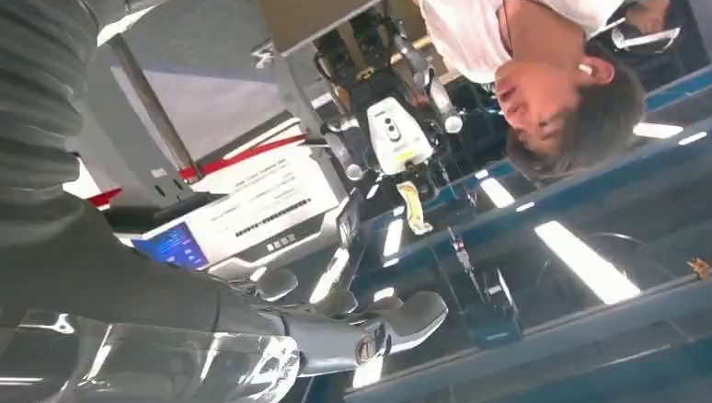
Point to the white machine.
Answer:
[260, 214]

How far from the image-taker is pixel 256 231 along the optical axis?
7.038 m

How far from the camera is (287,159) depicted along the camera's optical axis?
6792 millimetres

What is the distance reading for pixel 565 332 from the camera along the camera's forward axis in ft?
7.562

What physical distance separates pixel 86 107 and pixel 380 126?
4.157 feet

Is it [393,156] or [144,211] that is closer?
[144,211]

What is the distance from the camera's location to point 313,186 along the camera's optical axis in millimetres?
6928

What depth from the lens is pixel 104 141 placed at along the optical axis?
1231mm

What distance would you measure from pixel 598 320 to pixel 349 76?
194.8 centimetres

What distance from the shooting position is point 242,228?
7031 millimetres

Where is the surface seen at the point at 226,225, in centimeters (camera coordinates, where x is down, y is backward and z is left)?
(43.5, -703.0, 230.4)

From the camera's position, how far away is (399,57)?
7.245ft

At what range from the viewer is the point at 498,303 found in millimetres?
2171

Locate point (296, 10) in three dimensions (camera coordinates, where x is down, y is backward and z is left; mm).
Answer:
(-142, -294, 44)

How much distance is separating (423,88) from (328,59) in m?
0.513

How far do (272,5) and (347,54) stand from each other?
187.6 centimetres
